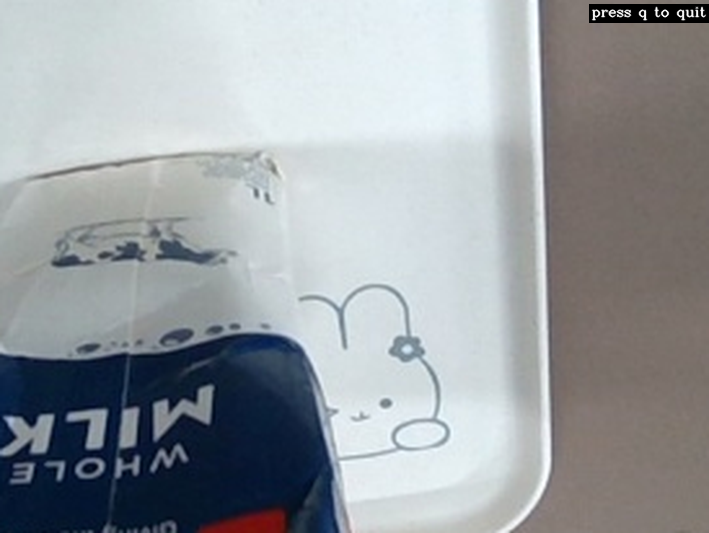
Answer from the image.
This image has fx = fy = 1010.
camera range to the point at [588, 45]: 28 cm.
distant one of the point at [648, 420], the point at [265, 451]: The point at [648, 420].
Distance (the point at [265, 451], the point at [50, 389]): 4 cm.
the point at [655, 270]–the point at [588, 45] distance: 8 cm.
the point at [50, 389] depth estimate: 16 cm.
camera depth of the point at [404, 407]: 32 cm.
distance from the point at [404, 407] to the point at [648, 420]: 8 cm.
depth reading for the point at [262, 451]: 14 cm.
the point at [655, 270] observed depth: 32 cm.
